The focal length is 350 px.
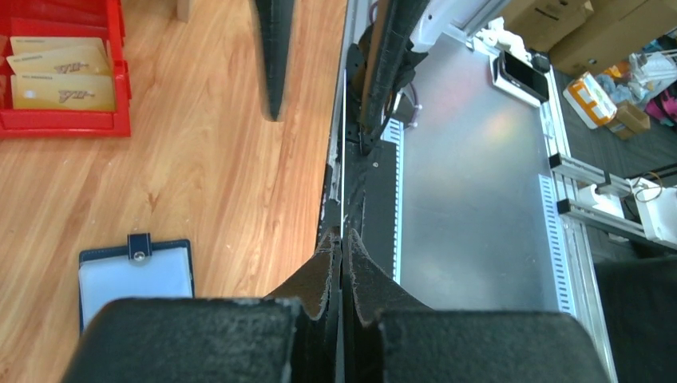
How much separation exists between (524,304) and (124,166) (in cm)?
63.2

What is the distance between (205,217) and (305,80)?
0.274 metres

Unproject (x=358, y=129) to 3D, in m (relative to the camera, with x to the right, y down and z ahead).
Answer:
(0.021, -0.104, 0.550)

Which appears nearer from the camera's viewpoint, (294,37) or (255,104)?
(255,104)

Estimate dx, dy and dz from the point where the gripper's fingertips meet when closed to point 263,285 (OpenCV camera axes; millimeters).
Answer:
(-96, 92, 268)

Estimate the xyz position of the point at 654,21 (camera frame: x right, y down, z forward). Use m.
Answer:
(2.024, -1.137, 2.236)

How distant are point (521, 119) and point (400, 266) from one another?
50.4 cm

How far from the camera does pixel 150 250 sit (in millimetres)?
361

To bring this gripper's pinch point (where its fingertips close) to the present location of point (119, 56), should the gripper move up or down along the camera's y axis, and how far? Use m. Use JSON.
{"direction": "up", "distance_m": 0.163}

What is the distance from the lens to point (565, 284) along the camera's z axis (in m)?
0.648

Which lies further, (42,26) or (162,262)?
(42,26)

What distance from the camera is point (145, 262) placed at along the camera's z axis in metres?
0.360

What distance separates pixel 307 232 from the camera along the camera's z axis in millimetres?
465

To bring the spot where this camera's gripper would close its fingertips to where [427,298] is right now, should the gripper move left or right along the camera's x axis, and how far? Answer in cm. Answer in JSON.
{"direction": "right", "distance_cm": 12.3}

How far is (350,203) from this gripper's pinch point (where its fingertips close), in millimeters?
355

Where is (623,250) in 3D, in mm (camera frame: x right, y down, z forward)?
(1695, 341, 2070)

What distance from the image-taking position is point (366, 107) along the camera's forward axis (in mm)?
135

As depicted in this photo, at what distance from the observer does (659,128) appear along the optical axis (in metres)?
3.146

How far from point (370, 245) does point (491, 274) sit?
23.4 cm

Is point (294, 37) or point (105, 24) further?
point (294, 37)

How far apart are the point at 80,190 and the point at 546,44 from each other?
10.307 ft

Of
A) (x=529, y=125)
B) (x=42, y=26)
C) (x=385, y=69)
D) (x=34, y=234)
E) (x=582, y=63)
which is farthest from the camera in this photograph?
(x=582, y=63)

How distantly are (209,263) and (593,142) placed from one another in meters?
2.992

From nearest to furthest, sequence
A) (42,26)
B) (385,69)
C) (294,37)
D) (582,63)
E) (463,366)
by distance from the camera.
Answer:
(463,366) → (385,69) → (42,26) → (294,37) → (582,63)

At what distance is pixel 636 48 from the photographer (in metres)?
2.460

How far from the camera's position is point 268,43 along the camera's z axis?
0.386 feet

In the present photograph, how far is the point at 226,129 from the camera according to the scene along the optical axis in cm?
46.6
